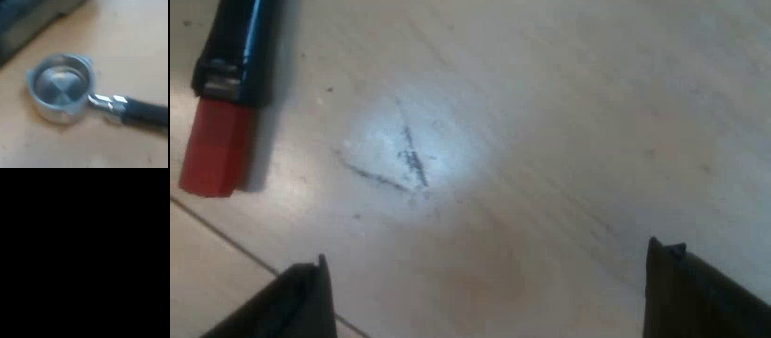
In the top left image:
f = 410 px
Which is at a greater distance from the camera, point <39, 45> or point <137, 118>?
point <39, 45>
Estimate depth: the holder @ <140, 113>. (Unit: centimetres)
37.6
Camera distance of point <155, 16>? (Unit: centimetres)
47.0
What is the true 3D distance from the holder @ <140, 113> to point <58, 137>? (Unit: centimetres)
7.9
